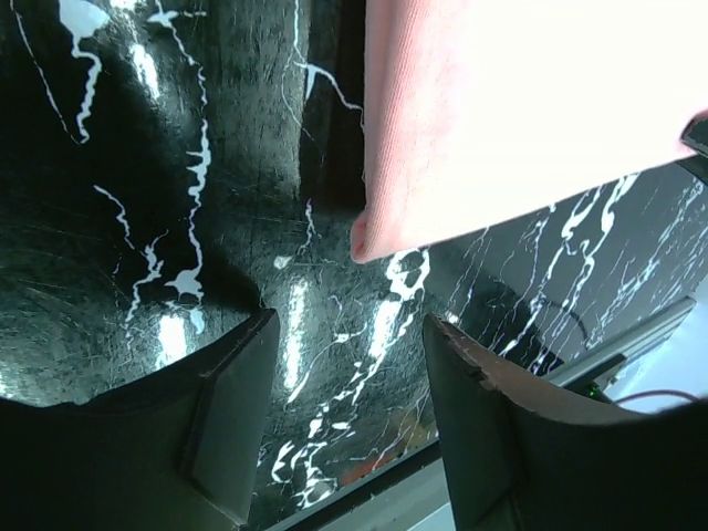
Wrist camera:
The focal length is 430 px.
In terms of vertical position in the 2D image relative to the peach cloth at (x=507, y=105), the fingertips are further down.
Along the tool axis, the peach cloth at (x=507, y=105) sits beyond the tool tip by 5.2 cm.
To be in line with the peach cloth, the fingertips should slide 5.2 cm right.
